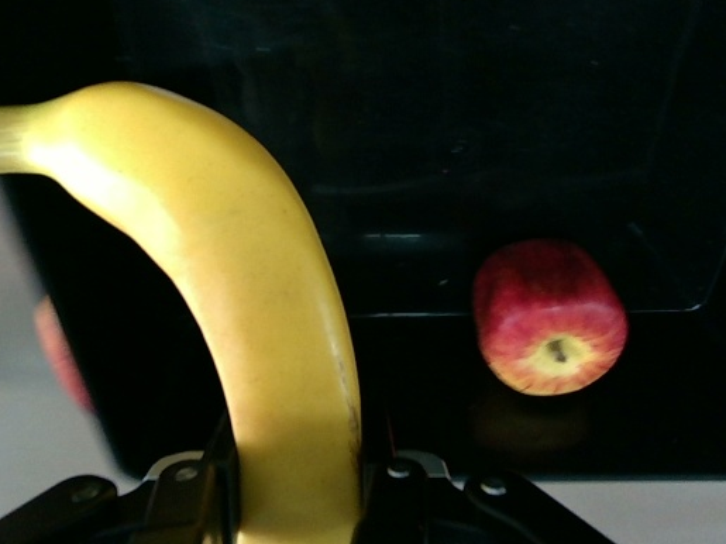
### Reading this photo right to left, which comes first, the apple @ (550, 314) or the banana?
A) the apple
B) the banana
A) the apple

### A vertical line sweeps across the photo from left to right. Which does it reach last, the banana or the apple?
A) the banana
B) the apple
B) the apple

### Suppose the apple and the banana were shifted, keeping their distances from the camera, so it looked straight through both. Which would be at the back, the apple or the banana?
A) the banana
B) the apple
B) the apple

